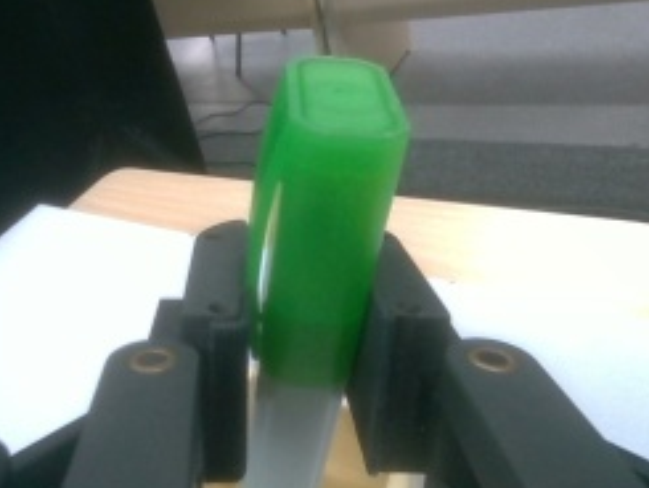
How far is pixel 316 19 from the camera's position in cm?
166.9

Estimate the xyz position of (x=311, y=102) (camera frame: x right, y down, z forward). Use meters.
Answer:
(-0.002, -0.019, 0.077)

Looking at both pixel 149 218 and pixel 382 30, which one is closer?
pixel 149 218

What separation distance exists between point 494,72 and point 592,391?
1.872m

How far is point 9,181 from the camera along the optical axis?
1246 mm

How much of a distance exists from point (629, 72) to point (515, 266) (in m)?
1.709

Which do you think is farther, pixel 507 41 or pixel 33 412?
pixel 507 41

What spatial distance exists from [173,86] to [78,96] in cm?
26.5

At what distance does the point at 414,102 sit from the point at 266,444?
6.358 ft

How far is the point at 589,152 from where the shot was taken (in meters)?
1.555

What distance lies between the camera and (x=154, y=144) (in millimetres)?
1456

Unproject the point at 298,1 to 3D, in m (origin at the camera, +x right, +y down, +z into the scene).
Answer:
(-0.080, -0.709, 1.667)

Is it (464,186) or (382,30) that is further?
(382,30)

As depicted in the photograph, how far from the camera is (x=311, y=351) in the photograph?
0.086 meters

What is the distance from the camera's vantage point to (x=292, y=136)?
0.072 metres

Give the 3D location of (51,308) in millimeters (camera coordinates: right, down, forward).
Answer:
(-200, 48, 399)

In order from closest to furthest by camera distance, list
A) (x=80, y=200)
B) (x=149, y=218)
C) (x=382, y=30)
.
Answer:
(x=149, y=218)
(x=80, y=200)
(x=382, y=30)

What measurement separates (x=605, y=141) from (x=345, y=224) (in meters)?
1.675

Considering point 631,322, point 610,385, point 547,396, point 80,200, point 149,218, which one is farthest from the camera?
point 80,200

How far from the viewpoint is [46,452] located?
0.196ft

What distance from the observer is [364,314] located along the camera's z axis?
3.34 inches

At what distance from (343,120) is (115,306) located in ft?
1.162

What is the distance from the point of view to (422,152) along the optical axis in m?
1.704
